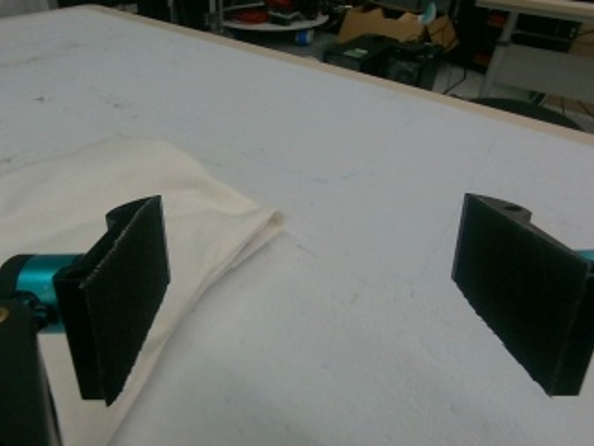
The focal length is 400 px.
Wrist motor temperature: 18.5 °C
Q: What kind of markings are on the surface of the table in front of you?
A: The tabletop has faint scuffs and small dark marks.
Q: For this photo, is pixel (x=489, y=283) or pixel (x=567, y=41) closer to the camera?
A: pixel (x=489, y=283)
Q: What's the distance from my viewpoint to pixel (x=340, y=261)? In inches, please.
A: 9.0
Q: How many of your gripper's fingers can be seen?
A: Two of my gripper's fingers can be seen.
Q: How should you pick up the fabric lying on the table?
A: Pinch a raised edge or fold and lift gently.
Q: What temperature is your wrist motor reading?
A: 18.5 °C
Q: please estimate depth for the cloth at (x=17, y=231)
In inches, please.
A: 8.7
